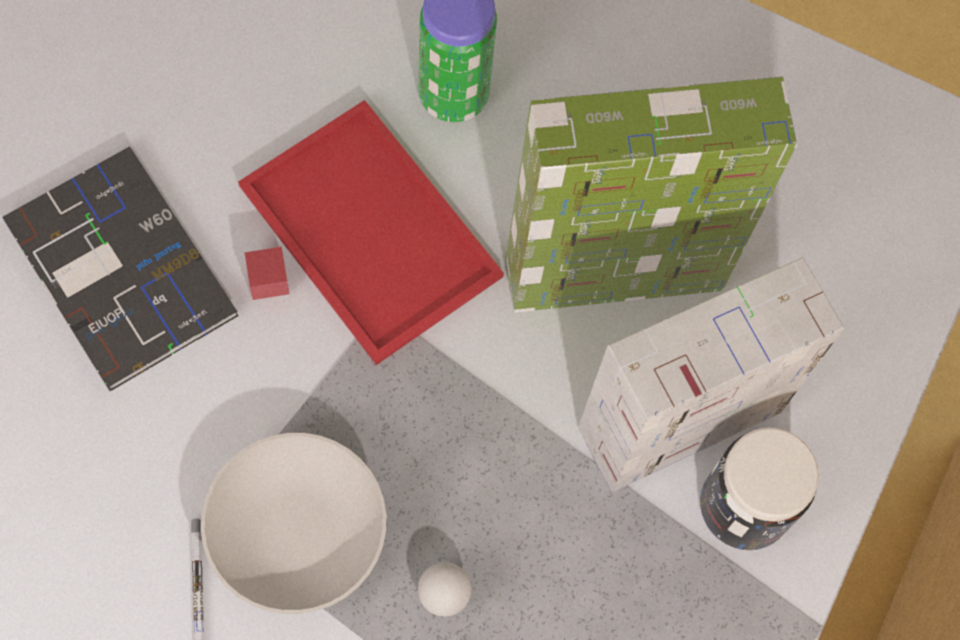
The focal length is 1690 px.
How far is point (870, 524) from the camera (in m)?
2.19
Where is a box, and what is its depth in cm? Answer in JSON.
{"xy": [706, 373], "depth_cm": 121.9}
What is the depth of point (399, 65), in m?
1.54
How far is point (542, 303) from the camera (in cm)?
144.9
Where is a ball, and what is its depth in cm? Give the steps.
Location: (444, 589)
Edge pixels: (444, 562), (444, 615)
Apparent size = 615 - 562 = 53 px
Physical size: about 4.2 cm
Distance = focal length * physical size / apparent size = 1690 * 4.2 / 53 = 133.9 cm
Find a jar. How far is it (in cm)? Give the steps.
Location: (456, 57)
Edge pixels: (419, 59), (492, 61)
Apparent size = sqrt((492 - 419)^2 + (61 - 59)^2) = 73 px
Physical size: about 6.2 cm
Distance = focal length * physical size / apparent size = 1690 * 6.2 / 73 = 143.5 cm
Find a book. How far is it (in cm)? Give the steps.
Location: (120, 268)
Edge pixels: (57, 305), (182, 228)
Apparent size = sqrt((182 - 57)^2 + (305 - 228)^2) = 147 px
Physical size: about 12.4 cm
Distance = focal length * physical size / apparent size = 1690 * 12.4 / 147 = 142.6 cm
